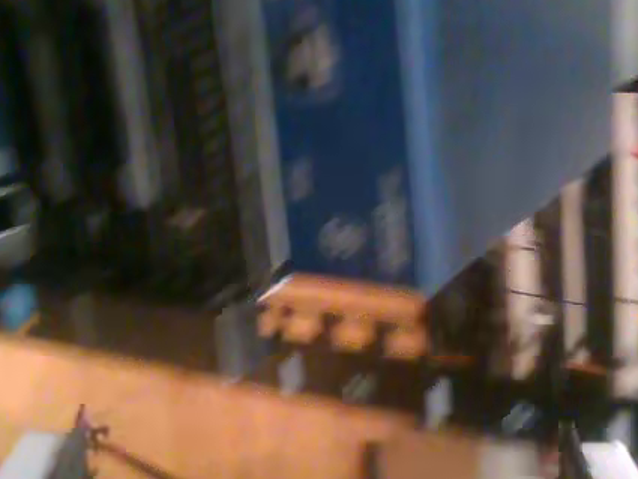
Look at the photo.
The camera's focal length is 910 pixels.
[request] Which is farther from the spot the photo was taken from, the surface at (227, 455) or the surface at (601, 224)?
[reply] the surface at (227, 455)
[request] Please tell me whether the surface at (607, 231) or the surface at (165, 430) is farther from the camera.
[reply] the surface at (165, 430)
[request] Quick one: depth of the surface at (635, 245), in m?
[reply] approx. 0.747m
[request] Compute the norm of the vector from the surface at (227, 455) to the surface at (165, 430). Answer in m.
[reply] approx. 0.087m
